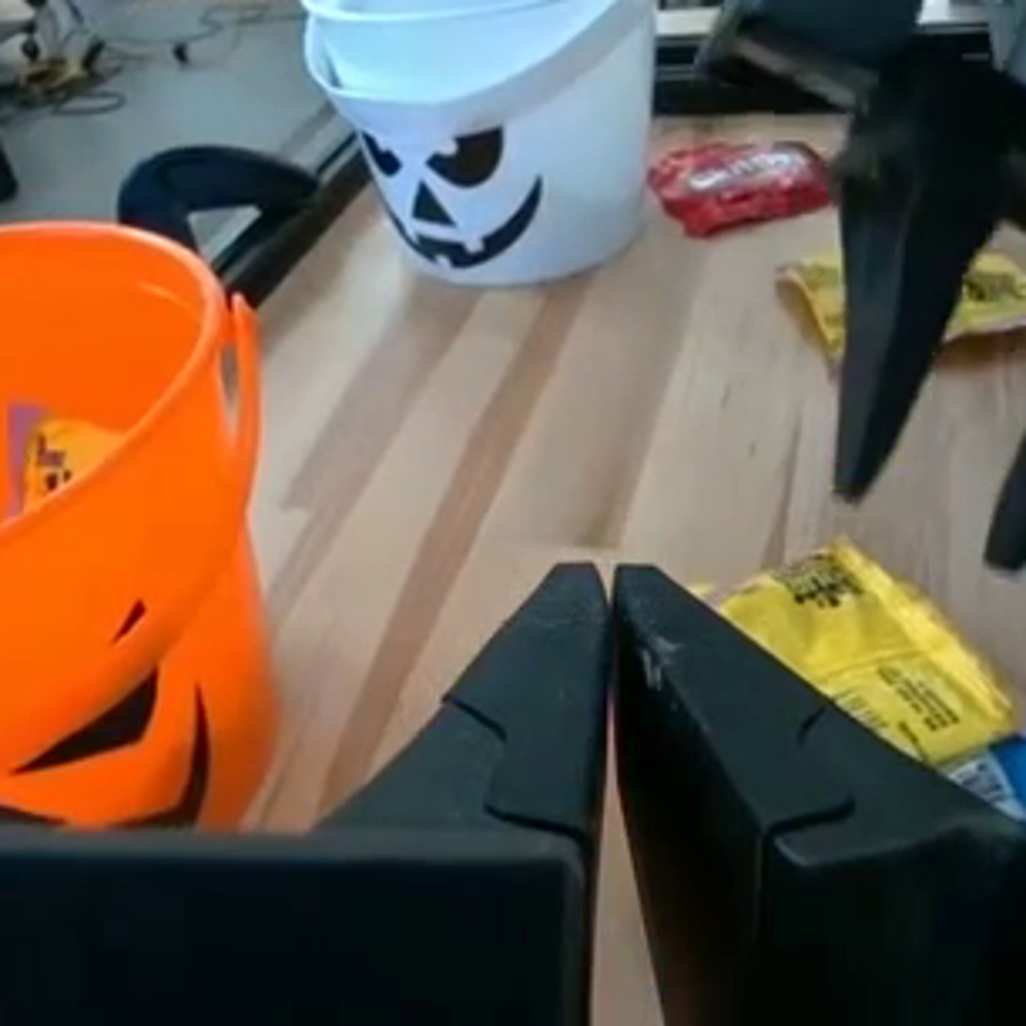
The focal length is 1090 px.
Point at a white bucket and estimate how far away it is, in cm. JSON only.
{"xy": [501, 149], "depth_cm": 40.6}
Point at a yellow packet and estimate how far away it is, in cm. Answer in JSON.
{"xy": [829, 611], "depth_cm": 25.8}
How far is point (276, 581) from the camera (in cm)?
32.6
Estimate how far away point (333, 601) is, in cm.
31.5
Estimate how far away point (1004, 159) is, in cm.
21.8
